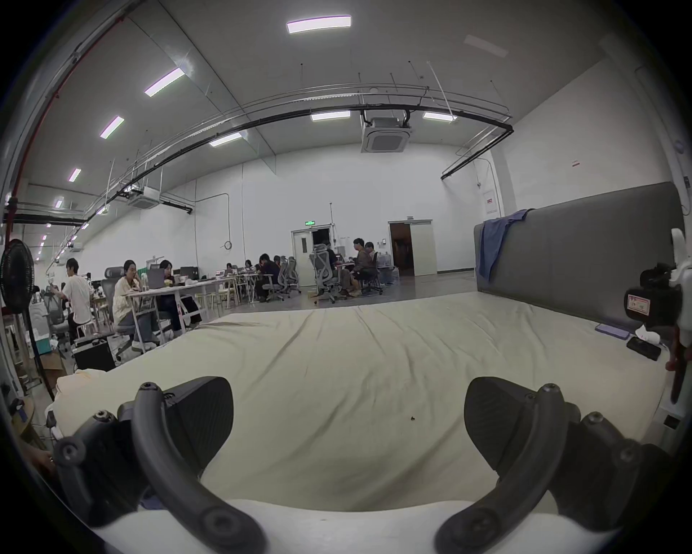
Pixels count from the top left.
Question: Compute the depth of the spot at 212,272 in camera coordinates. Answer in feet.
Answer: 23.8 ft

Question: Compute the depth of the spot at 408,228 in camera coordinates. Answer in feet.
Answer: 23.8 ft

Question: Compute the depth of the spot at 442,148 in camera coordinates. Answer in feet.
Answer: 22.3 ft

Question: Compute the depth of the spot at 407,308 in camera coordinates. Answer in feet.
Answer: 3.8 ft

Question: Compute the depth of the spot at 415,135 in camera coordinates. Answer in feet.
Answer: 20.3 ft

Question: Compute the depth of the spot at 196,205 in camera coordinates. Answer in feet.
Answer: 23.0 ft

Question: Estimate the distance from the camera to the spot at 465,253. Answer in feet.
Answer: 23.7 ft

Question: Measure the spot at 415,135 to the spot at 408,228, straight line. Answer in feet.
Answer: 12.0 ft

